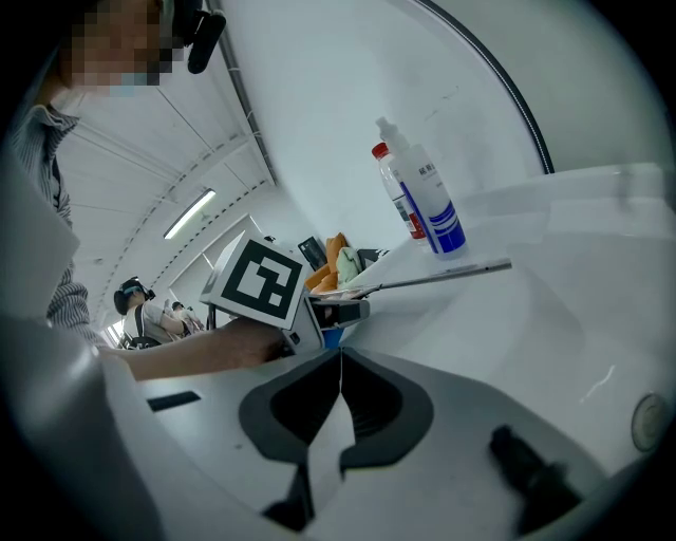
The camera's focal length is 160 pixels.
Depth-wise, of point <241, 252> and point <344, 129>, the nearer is point <241, 252>.
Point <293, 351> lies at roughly 121 mm from the camera.
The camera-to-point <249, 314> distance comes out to 105 mm.
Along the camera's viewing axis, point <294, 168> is 1520 mm out.
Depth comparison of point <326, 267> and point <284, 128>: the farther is point <326, 267>.
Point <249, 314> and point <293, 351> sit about 47 mm from each other.
